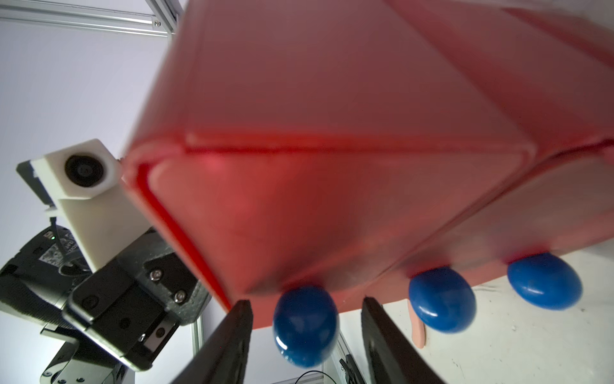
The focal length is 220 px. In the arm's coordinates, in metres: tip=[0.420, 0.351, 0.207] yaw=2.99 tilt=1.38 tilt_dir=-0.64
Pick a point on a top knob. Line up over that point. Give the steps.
Top knob: pixel (304, 325)
Going straight down, the gripper lands at: (304, 310)
Gap right in the image ≈ 0.007 m
Gap up in the image ≈ -0.001 m
Image right, in the arm's axes = (cos(yaw), sin(yaw)) = (cos(2.99), sin(2.99)) = (-0.989, 0.151)
Image up, in the arm's axes = (-sin(yaw), cos(yaw)) = (-0.151, -0.989)
Move = gap right * image right + gap up * image up = 0.007 * (-0.989, 0.151) + (-0.001) * (-0.151, -0.989) = (-0.007, 0.002) m
Goal = tip + move = (0.420, 0.351) + (-0.007, 0.002) = (0.413, 0.353) m
Length of the move = sqrt((-0.007)^2 + 0.002^2) = 0.007 m
Lined up before moving (within 0.02 m)? 0.007 < 0.02, so yes
